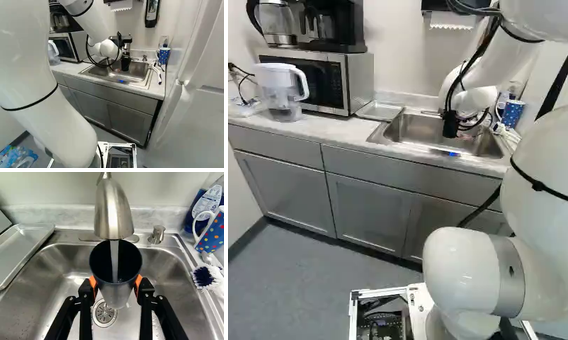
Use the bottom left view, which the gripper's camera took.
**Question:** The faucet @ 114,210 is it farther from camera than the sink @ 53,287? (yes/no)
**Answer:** No.

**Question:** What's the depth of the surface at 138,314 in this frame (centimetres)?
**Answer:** ~35.3cm.

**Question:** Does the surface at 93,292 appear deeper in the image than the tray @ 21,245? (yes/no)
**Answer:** No.

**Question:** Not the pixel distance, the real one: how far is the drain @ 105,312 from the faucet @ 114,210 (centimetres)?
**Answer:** ~40.2cm.

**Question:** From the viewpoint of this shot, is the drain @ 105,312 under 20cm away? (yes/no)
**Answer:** No.

